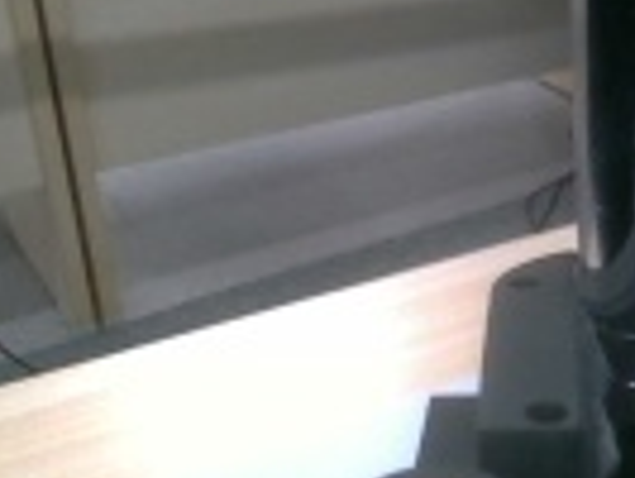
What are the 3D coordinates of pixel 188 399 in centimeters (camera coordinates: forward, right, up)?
(38.1, -4.3, -5.7)

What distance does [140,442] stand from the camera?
36.2 cm

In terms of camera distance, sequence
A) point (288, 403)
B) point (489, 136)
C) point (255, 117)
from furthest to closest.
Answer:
point (489, 136) → point (255, 117) → point (288, 403)

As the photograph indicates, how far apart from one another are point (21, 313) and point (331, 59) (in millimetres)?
555

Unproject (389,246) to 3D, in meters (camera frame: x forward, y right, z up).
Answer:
(1.797, 0.129, -0.013)

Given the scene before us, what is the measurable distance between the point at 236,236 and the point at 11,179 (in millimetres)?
390

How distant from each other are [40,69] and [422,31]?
21.48 inches

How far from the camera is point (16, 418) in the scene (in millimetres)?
380

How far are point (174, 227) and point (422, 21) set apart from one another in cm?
49.3

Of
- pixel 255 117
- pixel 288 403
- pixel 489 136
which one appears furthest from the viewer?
pixel 489 136

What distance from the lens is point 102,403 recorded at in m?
0.383

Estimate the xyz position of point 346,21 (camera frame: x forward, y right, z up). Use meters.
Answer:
(1.529, 0.048, 0.312)

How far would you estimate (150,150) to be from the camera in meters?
1.493

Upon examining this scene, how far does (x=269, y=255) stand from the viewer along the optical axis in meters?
1.711

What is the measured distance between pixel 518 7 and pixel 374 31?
0.841 feet

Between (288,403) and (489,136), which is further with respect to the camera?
(489,136)

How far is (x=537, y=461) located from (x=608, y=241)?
2.1 cm

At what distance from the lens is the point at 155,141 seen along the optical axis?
1.492 meters

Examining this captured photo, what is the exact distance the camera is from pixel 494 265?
0.453 meters

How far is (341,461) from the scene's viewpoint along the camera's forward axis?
318 millimetres

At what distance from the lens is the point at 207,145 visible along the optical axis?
1522mm
